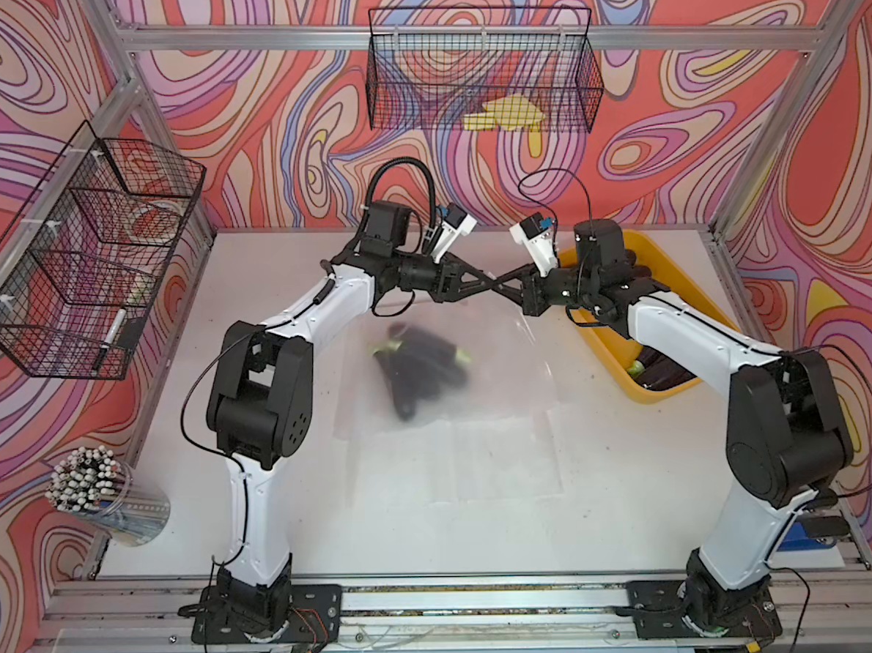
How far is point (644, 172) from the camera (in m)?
1.16
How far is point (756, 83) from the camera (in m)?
1.00
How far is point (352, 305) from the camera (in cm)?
67.2
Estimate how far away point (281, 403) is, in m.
0.54
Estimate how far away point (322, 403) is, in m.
0.96
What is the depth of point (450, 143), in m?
1.10
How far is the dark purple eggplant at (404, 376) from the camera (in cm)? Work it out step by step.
True size ≈ 12.7 cm
Edge pixels: (393, 341), (414, 410)
Size in pixels = √((414 - 393)² + (410 - 341)²) = 72 px
Focal length ≈ 540 px
Depth = focal length · true size / size in pixels = 540 · 12.7 / 72 = 95.2 cm
